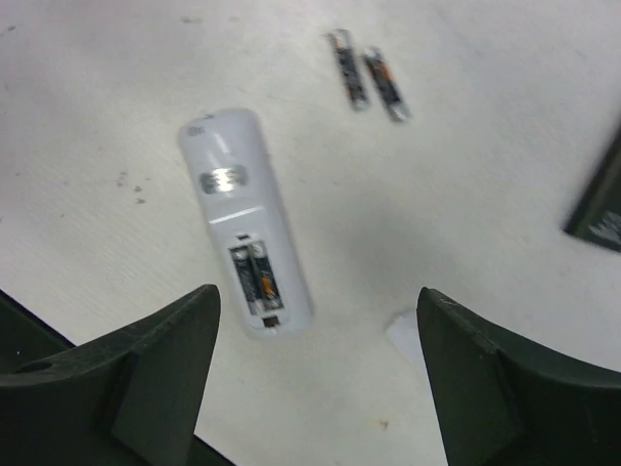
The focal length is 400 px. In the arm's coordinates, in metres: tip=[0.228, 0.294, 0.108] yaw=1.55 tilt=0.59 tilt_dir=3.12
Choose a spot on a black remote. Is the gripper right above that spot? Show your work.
Black remote: at (620, 195)
Spot straight below the gripper: (319, 226)
Gap right in the image ≈ 0.178 m
Gap up in the image ≈ 0.024 m
Image right, in the arm's axes = (cos(yaw), sin(yaw)) = (cos(1.55), sin(1.55)) = (0.021, 1.000)
Image up, in the arm's axes = (-sin(yaw), cos(yaw)) = (-1.000, 0.021)
Move = gap right × image right + gap up × image up = 0.178 × (0.021, 1.000) + 0.024 × (-1.000, 0.021) = (-0.020, 0.179) m
Target = tip + move = (0.228, 0.294) + (-0.020, 0.179) = (0.208, 0.473) m
Distance to move = √((-0.020)² + 0.179²) = 0.180 m
Lined up (within 0.02 m)? 0.180 ≥ 0.02, so no
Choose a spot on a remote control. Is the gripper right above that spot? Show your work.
Remote control: at (240, 195)
Spot straight below the gripper: (319, 226)
Gap right in the image ≈ -0.043 m
Gap up in the image ≈ 0.023 m
Image right, in the arm's axes = (cos(yaw), sin(yaw)) = (cos(1.55), sin(1.55)) = (0.021, 1.000)
Image up, in the arm's axes = (-sin(yaw), cos(yaw)) = (-1.000, 0.021)
Move = gap right × image right + gap up × image up = -0.043 × (0.021, 1.000) + 0.023 × (-1.000, 0.021) = (-0.024, -0.043) m
Target = tip + move = (0.228, 0.294) + (-0.024, -0.043) = (0.204, 0.251) m
Distance to move = √((-0.024)² + (-0.043)²) = 0.049 m
Lined up (within 0.02 m)? 0.049 ≥ 0.02, so no
